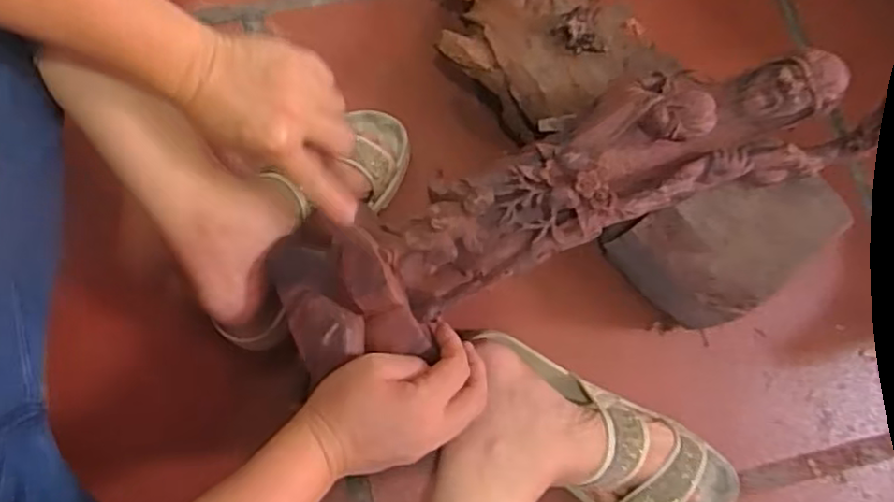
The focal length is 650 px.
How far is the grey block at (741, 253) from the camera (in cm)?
53.1
